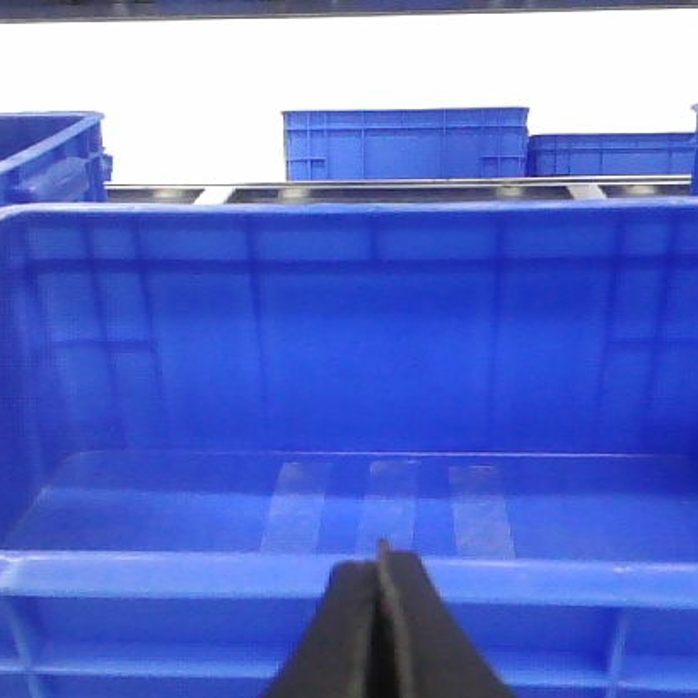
> fingertips to the empty blue box at <369, 577> under 0.037 m?
Yes
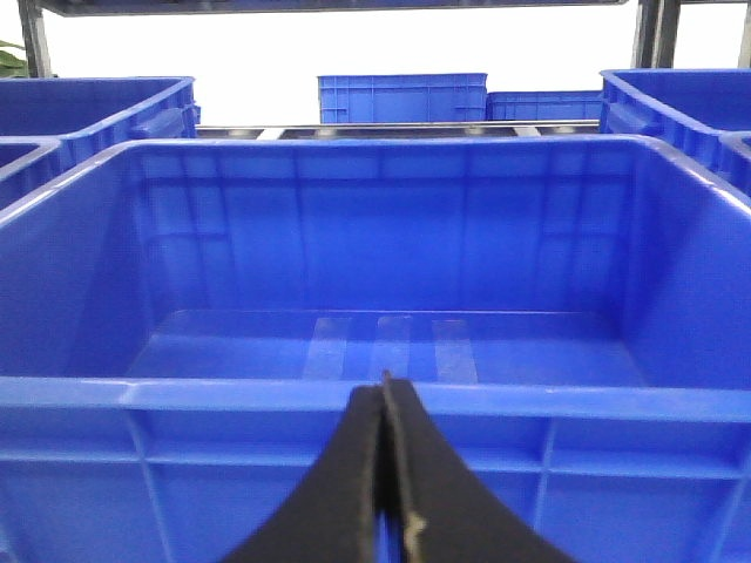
> fingertips to the empty blue box at <387, 330> under 0.9 m?
Yes
